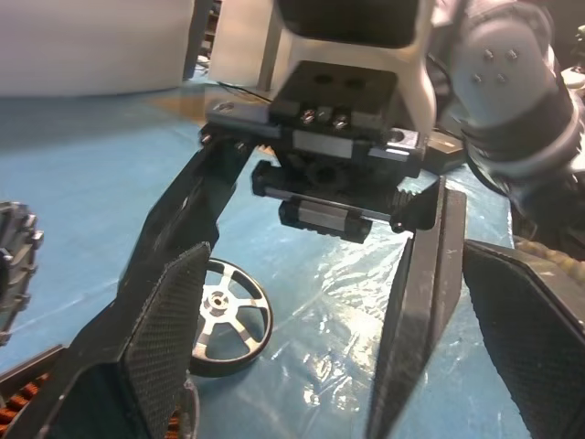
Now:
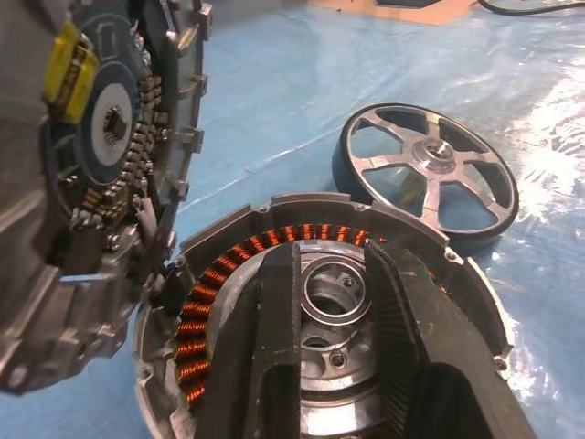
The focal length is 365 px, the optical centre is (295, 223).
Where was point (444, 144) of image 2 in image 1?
[225, 294]
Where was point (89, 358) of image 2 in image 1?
out of view
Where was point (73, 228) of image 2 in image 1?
out of view
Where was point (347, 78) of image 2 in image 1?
hidden
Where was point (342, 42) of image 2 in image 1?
hidden
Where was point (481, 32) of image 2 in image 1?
hidden
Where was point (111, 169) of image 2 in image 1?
out of view
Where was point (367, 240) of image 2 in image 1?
hidden
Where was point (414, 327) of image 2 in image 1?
on the gripper
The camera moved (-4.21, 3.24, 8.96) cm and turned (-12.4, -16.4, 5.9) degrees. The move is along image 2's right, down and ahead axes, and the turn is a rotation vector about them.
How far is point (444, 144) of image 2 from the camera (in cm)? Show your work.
Same point in image 1: (225, 294)
Lens distortion: small
Corrected for the turn = (225, 294) rotated by (12.4, 16.4, -5.9) degrees = (334, 215)
Parallax in x = 334 - 444 = -110 px
Pixels from centre = 334 - 295 = 39 px
Depth = (focal length · move right - pixels from centre · move ahead) / parallax = (365 · (-4.21) - 39 · 8.96) / (-110) = (-1536.65 - 349.44) / (-110) = -1886.09 / (-110) = 17.1 cm
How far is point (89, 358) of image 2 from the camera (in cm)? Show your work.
Same point in image 1: out of view, so can't triangulate
Estimated depth ≈ 7.1 cm
